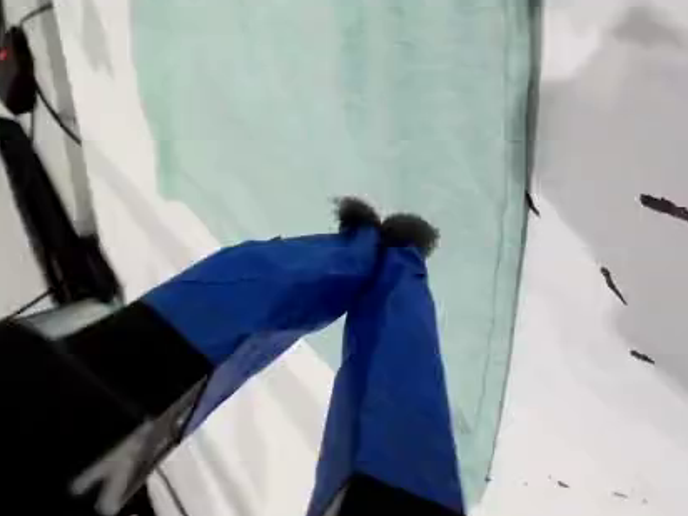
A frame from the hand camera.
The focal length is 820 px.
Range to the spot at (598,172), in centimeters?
15.0 centimeters
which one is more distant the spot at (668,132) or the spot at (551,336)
the spot at (551,336)
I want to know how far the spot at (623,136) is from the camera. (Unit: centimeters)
14.3 centimeters
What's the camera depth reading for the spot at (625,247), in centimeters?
14.9 centimeters
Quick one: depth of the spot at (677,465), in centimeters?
15.0 centimeters
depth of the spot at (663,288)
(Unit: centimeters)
14.4 centimeters
